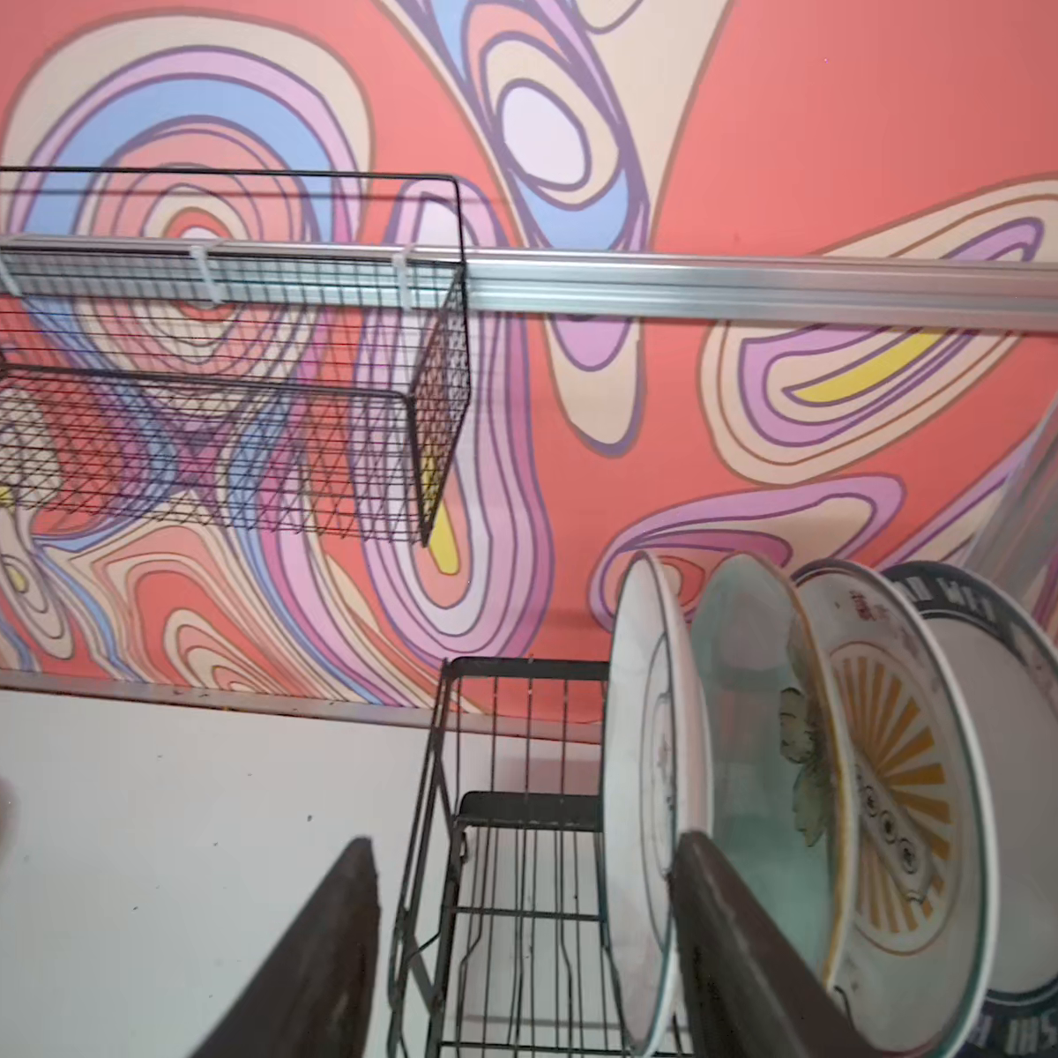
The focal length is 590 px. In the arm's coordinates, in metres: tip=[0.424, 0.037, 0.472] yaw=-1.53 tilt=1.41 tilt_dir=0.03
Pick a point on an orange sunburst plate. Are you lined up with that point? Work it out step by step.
Orange sunburst plate: pixel (895, 732)
Spot straight below the gripper: below the picture
Offset right in the picture ~ 0.161 m
Offset up in the picture ~ 0.116 m
Picture right, in the arm's axes = (cos(yaw), sin(yaw)) = (cos(-1.53), sin(-1.53)) = (0.041, -0.999)
Picture up, in the arm's axes = (-sin(yaw), cos(yaw)) = (0.999, 0.041)
Move = offset right * picture right + offset up * picture up = 0.161 * (0.041, -0.999) + 0.116 * (0.999, 0.041) = (0.122, -0.156) m
New position = tip + move = (0.424, 0.037) + (0.122, -0.156) = (0.546, -0.119) m
Length of the move = sqrt(0.122**2 + (-0.156)**2) = 0.198 m
Lined up (within 0.02 m)? 0.198 >= 0.02, so no
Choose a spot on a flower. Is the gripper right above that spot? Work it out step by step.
Flower: pixel (795, 727)
Spot straight below the gripper: below the picture
Offset right in the picture ~ 0.116 m
Offset up in the picture ~ 0.114 m
Picture right, in the arm's axes = (cos(yaw), sin(yaw)) = (cos(-1.53), sin(-1.53)) = (0.041, -0.999)
Picture up, in the arm's axes = (-sin(yaw), cos(yaw)) = (0.999, 0.041)
Move = offset right * picture right + offset up * picture up = 0.116 * (0.041, -0.999) + 0.114 * (0.999, 0.041) = (0.119, -0.111) m
New position = tip + move = (0.424, 0.037) + (0.119, -0.111) = (0.543, -0.074) m
Length of the move = sqrt(0.119**2 + (-0.111)**2) = 0.163 m
Lined up (within 0.02 m)? 0.163 >= 0.02, so no
